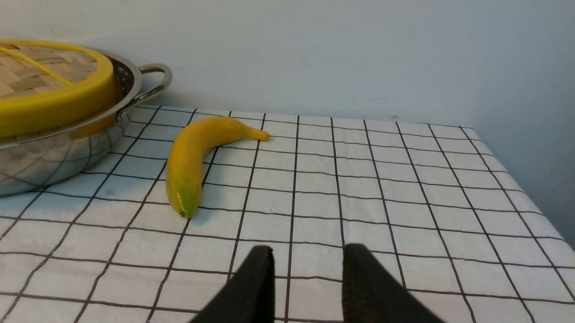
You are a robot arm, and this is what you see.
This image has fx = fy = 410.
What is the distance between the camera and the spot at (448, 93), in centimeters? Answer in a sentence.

The distance from the camera to the spot at (448, 93) is 56.8 cm.

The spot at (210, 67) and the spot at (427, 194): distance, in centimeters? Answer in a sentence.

Taking depth into account, the spot at (210, 67) and the spot at (427, 194) are 32.3 cm apart.

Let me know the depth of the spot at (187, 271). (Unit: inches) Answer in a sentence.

Along the camera's viewing axis, the spot at (187, 271) is 12.9 in out.

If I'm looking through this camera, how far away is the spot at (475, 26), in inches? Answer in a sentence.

In camera coordinates, the spot at (475, 26) has a depth of 20.2 in.

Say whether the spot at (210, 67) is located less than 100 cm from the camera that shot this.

yes

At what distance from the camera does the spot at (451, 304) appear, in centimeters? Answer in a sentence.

The spot at (451, 304) appears at a camera distance of 31.7 cm.

